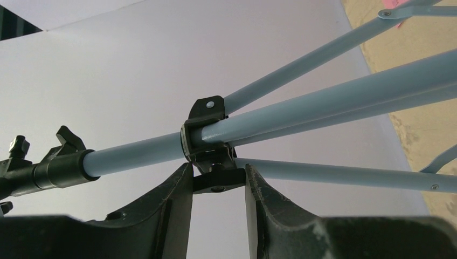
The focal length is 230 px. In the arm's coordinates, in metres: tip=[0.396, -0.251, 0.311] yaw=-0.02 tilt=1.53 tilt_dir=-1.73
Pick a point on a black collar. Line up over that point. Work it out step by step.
Black collar: pixel (187, 141)
Where the gripper would land: (219, 169)
Offset right in the image ≈ -0.019 m
Offset up in the image ≈ -0.011 m (measured parallel to the ground, though from here the point appears above the landing spot)
Image right, in the arm's axes = (cos(yaw), sin(yaw)) = (cos(-0.02), sin(-0.02)) = (1.000, -0.020)
Image up, in the arm's axes = (-sin(yaw), cos(yaw)) = (0.020, 1.000)
Move = offset right × image right + offset up × image up = -0.019 × (1.000, -0.020) + (-0.011) × (0.020, 1.000) = (-0.019, -0.011) m
New position = tip + move = (0.396, -0.251) + (-0.019, -0.011) = (0.377, -0.262) m
Distance to move = √((-0.019)² + (-0.011)²) = 0.022 m
Lined up before moving (within 0.02 m)? 0.022 ≥ 0.02, so no
